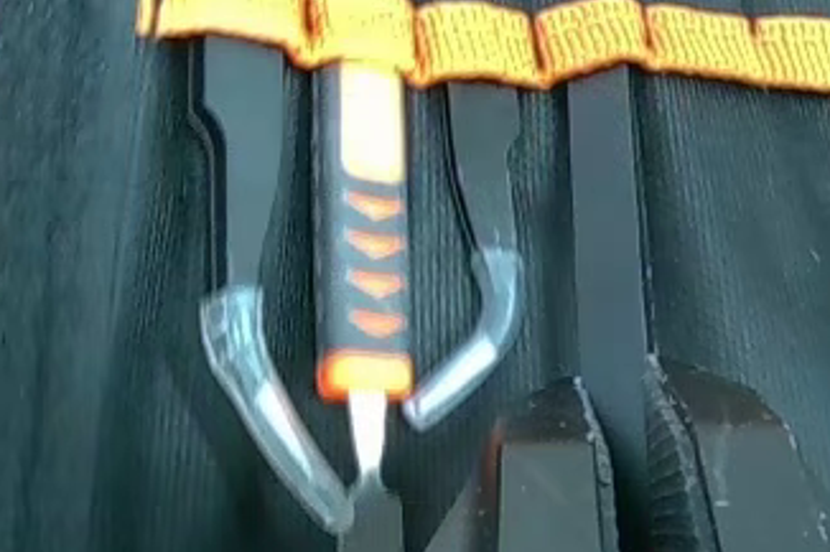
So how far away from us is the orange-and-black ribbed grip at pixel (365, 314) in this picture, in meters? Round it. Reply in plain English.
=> The camera sees the orange-and-black ribbed grip at pixel (365, 314) at a depth of 0.10 m.
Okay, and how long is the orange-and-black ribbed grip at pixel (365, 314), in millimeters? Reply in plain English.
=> From one end to the other, the orange-and-black ribbed grip at pixel (365, 314) is roughly 36 mm.
